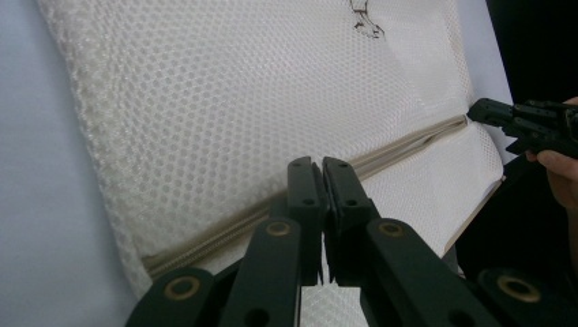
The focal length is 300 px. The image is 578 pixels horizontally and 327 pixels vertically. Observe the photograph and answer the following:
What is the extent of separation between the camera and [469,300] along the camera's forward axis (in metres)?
0.050

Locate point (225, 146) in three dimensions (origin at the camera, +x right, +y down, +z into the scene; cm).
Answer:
(-2.6, -0.7, 12.3)

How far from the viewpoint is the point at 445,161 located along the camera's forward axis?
27.7 cm

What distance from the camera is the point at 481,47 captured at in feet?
1.433

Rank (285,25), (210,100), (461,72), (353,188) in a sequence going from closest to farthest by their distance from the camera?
1. (353,188)
2. (210,100)
3. (285,25)
4. (461,72)

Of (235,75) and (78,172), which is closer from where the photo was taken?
(78,172)

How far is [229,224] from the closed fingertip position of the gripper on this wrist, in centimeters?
3.6

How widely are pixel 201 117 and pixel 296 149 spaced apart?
2.38 inches

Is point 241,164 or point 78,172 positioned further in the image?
point 241,164

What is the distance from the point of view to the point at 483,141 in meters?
0.341

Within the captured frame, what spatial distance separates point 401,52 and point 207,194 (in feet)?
0.742

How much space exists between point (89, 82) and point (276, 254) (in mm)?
75

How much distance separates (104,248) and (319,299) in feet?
0.308

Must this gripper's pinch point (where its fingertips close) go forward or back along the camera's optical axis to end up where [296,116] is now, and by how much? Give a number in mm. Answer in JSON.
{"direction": "forward", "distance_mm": 55}

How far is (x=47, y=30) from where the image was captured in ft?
0.272

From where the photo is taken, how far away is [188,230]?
9.9cm

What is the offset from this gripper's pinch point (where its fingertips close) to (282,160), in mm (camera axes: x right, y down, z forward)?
(-13, -9, 36)

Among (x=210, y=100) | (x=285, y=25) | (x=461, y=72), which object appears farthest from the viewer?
(x=461, y=72)

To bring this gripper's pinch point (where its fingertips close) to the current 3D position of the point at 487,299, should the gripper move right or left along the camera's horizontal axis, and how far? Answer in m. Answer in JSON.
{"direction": "right", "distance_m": 0.027}

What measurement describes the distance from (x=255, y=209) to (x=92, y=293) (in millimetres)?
65

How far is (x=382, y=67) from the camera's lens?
231 millimetres

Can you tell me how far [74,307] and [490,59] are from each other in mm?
564

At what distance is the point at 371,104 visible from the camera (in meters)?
0.212

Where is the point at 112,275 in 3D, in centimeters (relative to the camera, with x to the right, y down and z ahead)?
(-5.3, 3.4, 8.9)

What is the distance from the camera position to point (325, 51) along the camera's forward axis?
19.5 centimetres

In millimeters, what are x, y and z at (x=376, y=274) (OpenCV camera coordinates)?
(20, 25, 67)

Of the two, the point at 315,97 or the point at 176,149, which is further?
the point at 315,97
